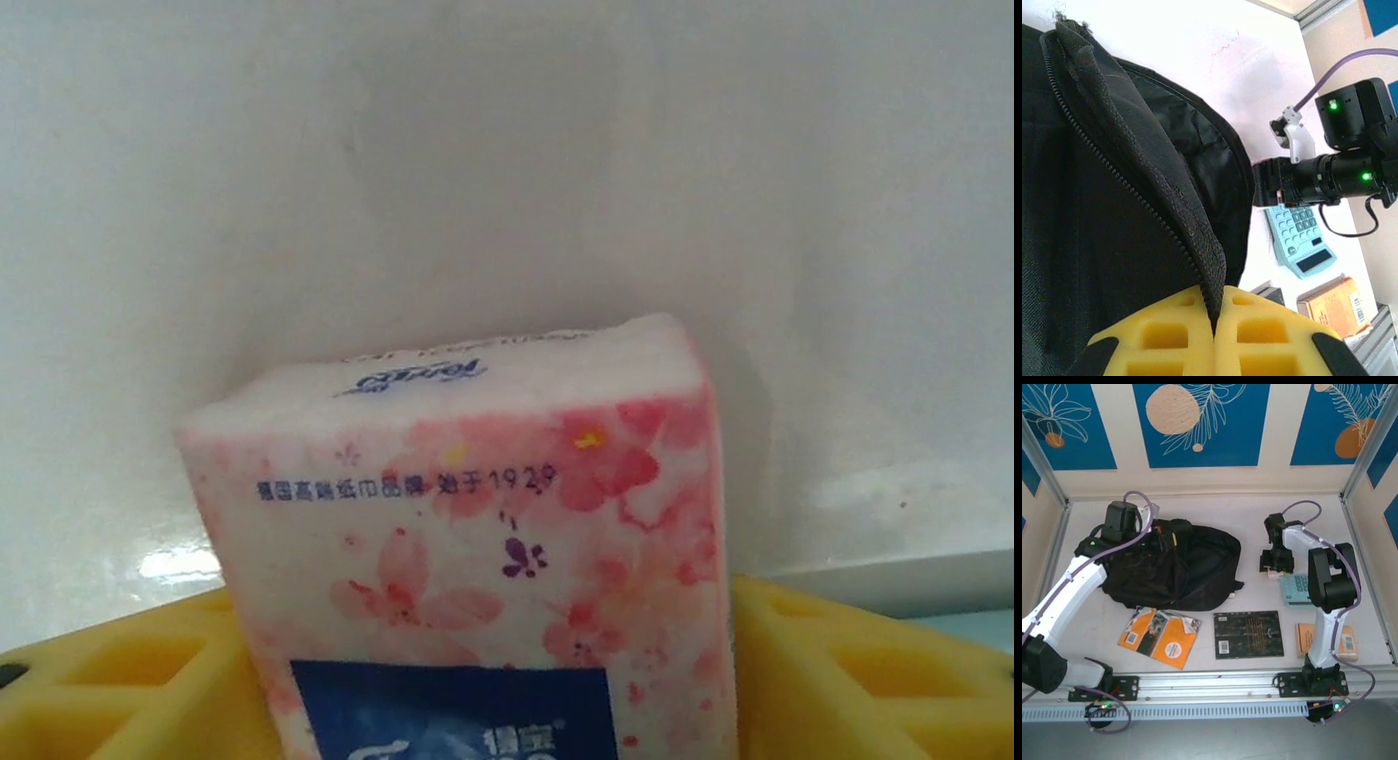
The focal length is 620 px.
- Checking: how far is the surface at (171, 160) from my camera right now in centimetres? A rough figure will do. Digits only.
= 7
- How much distance lies between the surface at (337, 311) and the squashy pink floral tissue pack seen at (474, 523), point to point in centimetres? A rough figure will do. Digits only.
= 4
- Does the squashy pink floral tissue pack seen at (474, 523) fall at a range of less than 9.6 cm from the camera? True or false?
= true
- I need the actual distance from the surface at (171, 160) to the surface at (906, 523), not the on-screen one. (Unit: centimetres) A rough figure will do. Digits only.
= 11
- How far is the surface at (784, 88) from where the picture was taken in centimetres? A rough figure will do. Digits only.
= 7
- From the camera, how far is the surface at (159, 420) in centimetres? A rough figure will do. Digits only.
= 9
- Could you tell me how far apart the surface at (902, 143) and the surface at (159, 420) really are in centimetres? A rough figure will do. Digits only.
= 10
